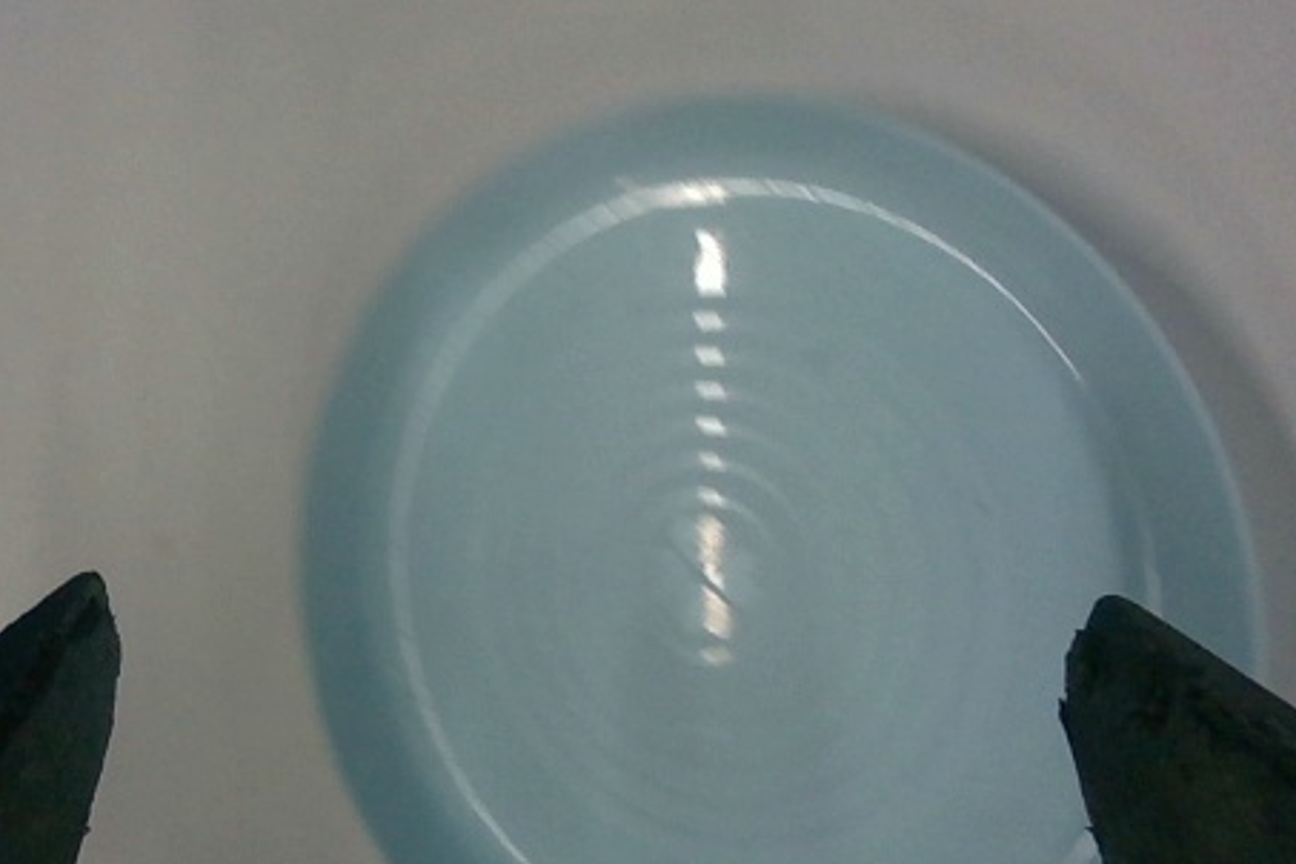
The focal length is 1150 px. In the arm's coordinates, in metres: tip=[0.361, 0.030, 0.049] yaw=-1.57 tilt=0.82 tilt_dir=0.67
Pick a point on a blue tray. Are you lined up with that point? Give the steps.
Blue tray: at (782, 550)
Going straight down, the gripper lands at: (936, 545)
Error right in the picture ≈ -0.028 m
Error up in the picture ≈ -0.002 m
Picture right, in the arm's axes = (cos(yaw), sin(yaw)) = (cos(-1.57), sin(-1.57)) = (0.001, -1.000)
Picture up, in the arm's axes = (-sin(yaw), cos(yaw)) = (1.000, 0.001)
Move = error right × picture right + error up × picture up = -0.028 × (0.001, -1.000) + (-0.002) × (1.000, 0.001) = (-0.002, 0.028) m
Goal = tip + move = (0.361, 0.030) + (-0.002, 0.028) = (0.359, 0.058) m
Distance to move = √((-0.002)² + 0.028²) = 0.028 m
Lined up (within 0.02 m)? 0.028 ≥ 0.02, so no
